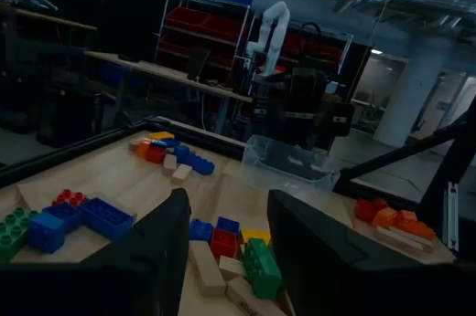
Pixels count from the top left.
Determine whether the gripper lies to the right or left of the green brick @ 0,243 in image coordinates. right
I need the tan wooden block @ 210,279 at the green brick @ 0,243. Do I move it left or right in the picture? left
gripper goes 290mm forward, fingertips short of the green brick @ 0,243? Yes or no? no
